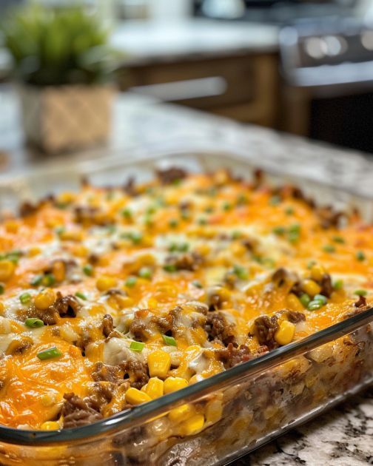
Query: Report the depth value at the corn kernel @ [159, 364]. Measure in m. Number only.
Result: 0.420
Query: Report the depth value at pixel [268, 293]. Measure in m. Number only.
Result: 0.488
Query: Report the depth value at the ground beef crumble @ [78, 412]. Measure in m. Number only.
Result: 0.390
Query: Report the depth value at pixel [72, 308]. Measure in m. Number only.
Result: 0.463
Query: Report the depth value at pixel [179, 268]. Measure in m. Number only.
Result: 0.543
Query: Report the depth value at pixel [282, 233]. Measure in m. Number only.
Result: 0.590
